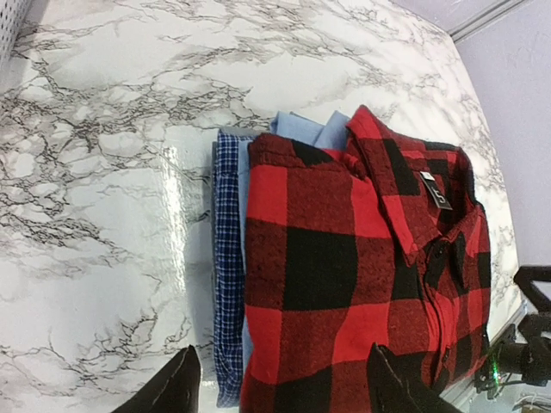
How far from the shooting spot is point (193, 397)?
84 millimetres

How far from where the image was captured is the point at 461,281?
0.208 meters

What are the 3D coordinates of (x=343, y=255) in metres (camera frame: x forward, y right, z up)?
(0.139, 0.030, -0.021)

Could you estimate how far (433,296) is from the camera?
0.186 metres

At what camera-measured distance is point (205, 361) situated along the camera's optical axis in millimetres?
212

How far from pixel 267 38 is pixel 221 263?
265 mm

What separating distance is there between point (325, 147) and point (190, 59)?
17.4cm

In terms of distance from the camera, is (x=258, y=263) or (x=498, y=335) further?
(x=498, y=335)

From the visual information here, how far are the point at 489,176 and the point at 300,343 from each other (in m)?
0.574

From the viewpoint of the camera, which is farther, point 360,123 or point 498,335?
point 498,335

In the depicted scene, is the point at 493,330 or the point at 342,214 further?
the point at 493,330

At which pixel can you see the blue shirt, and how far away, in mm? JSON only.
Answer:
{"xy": [303, 129], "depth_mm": 199}

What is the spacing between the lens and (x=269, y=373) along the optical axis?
0.119 metres

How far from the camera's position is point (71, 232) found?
0.606ft

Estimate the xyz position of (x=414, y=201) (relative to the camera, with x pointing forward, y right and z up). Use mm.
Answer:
(179, 88, 7)

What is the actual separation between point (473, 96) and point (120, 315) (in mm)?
754

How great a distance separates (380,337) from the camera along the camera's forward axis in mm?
152

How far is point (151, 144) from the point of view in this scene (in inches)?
8.85
